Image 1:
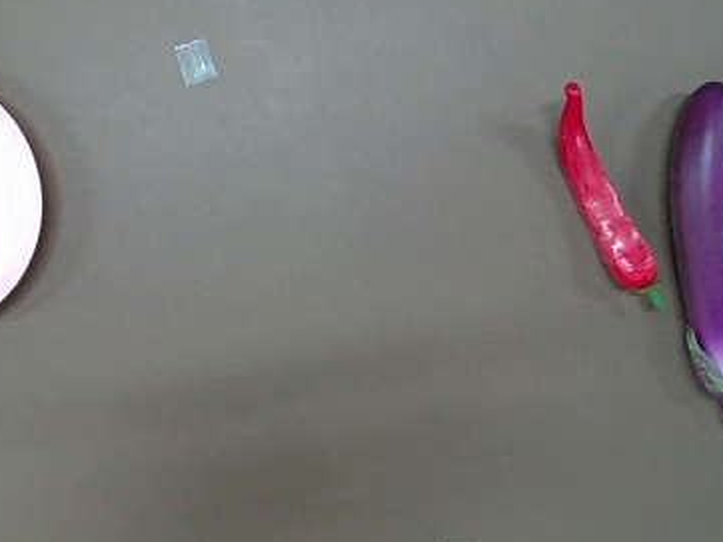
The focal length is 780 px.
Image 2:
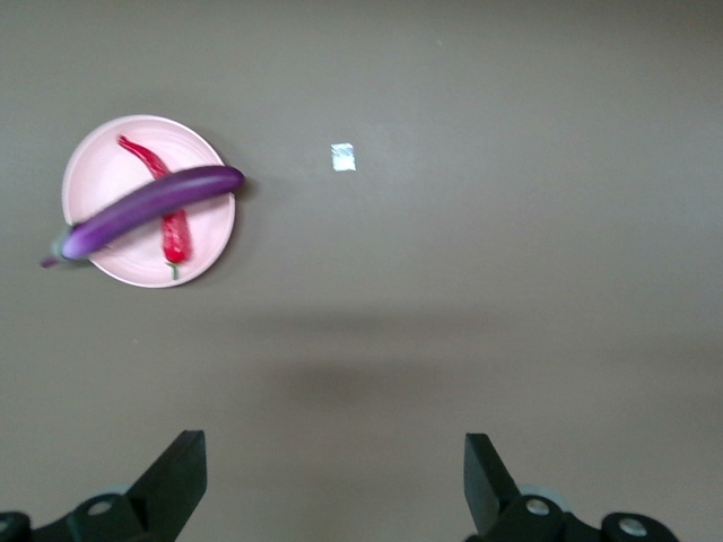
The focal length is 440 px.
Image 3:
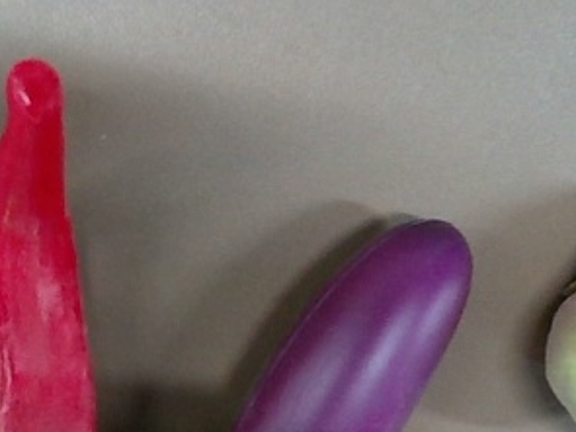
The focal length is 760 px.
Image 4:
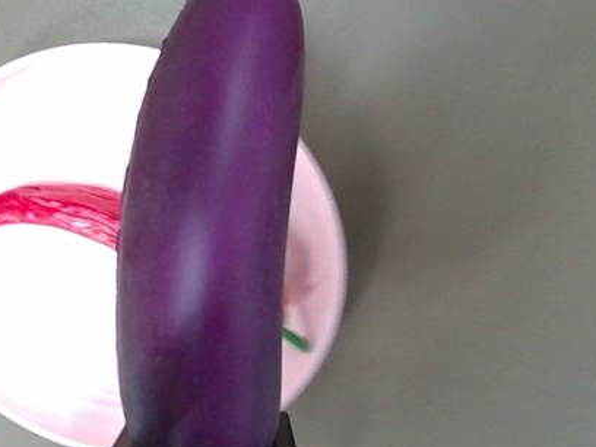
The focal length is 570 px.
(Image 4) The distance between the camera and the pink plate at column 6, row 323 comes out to twenty-seven centimetres.
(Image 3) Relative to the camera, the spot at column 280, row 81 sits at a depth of nineteen centimetres.
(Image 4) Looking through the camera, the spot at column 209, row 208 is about ten centimetres away.
